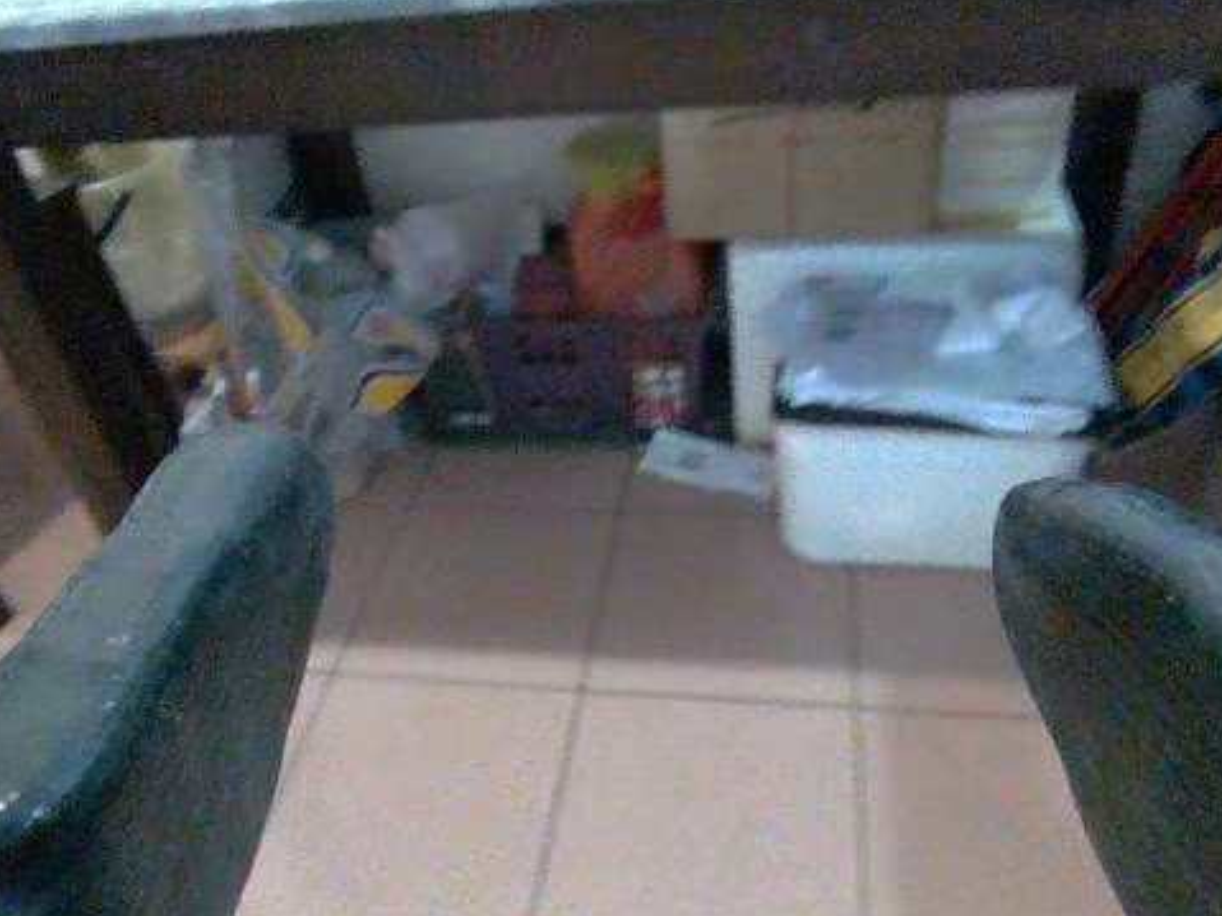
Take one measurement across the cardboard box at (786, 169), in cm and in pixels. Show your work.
Physical span ≈ 28.1 cm
Edges: (664, 169), (937, 169)
Apparent span = 937 - 664 = 273 px
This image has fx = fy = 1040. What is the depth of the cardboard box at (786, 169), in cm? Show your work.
Depth = focal length * physical span / apparent span = 1040 * 28.1 / 273 = 107.0 cm
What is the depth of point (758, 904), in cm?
83.9
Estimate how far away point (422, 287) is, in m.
1.238
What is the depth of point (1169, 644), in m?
0.075
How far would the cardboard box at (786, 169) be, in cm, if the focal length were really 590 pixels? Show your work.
Depth = focal length * physical span / apparent span = 590 * 28.1 / 273 = 60.7 cm
